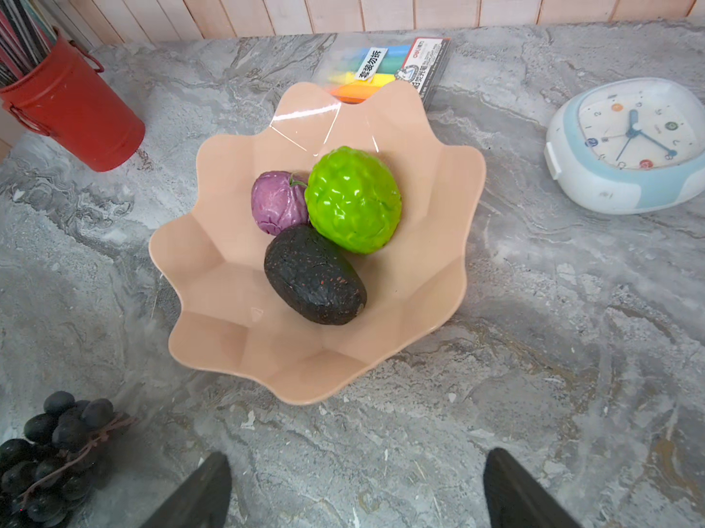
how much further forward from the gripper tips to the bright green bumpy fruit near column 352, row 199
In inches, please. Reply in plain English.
Moving straight along its axis, the tool tip reaches the level of the bright green bumpy fruit near column 352, row 199 after 6.4 inches.
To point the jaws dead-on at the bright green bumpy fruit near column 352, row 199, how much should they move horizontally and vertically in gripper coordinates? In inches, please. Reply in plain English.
The in-plane displacement from the gripper axis to the bright green bumpy fruit near column 352, row 199 amounts to 0.1 inches to the right and 1.4 inches up.
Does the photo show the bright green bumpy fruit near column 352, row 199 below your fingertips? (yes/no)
No.
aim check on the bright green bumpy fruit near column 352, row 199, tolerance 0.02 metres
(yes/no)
No
